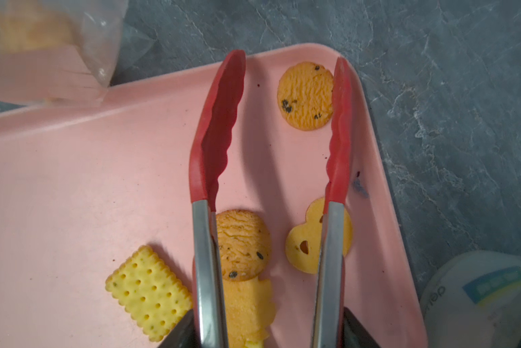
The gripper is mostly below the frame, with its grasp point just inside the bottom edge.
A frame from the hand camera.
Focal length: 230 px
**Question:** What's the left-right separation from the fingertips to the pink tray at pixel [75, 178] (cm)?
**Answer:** left: 12.5

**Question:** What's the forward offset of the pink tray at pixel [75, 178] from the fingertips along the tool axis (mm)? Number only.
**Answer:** 71

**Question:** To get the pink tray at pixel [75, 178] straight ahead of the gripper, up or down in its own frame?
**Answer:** up

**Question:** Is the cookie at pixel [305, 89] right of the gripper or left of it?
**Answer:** right

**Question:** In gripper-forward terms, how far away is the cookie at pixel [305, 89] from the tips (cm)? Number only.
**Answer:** 10.4

